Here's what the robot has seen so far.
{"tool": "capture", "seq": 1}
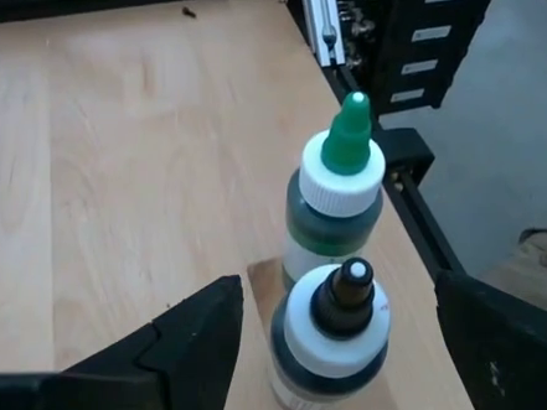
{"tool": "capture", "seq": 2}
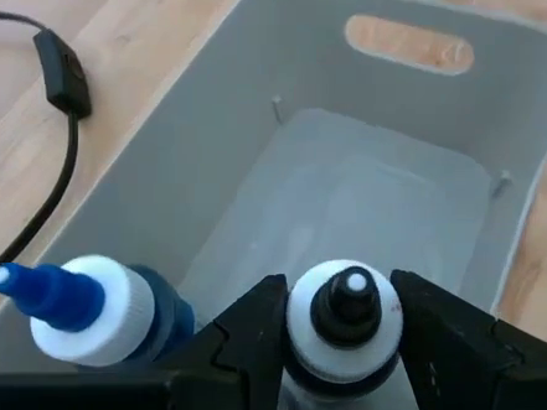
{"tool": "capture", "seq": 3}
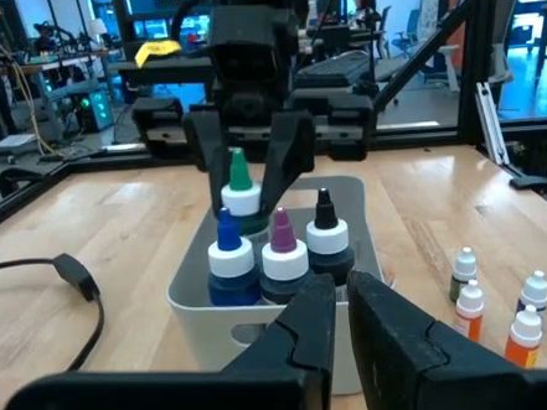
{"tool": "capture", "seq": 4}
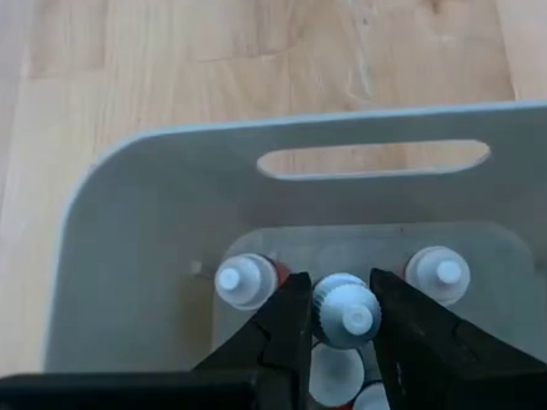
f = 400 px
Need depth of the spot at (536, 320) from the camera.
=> approximately 131 mm
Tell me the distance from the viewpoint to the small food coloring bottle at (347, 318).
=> approximately 82 mm
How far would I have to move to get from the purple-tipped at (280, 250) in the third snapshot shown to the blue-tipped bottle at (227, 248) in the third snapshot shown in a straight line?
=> approximately 36 mm
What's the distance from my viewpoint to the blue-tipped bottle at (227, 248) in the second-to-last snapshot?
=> approximately 254 mm
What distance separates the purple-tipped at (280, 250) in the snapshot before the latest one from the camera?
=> approximately 241 mm
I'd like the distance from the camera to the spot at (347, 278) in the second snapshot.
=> approximately 75 mm
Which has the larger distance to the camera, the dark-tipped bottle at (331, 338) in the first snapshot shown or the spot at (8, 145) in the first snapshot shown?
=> the spot at (8, 145) in the first snapshot shown
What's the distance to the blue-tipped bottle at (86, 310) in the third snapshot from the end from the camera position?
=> approximately 94 mm
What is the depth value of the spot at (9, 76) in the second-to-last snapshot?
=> approximately 3731 mm
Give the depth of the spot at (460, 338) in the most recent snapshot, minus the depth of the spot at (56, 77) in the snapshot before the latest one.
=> -3953 mm
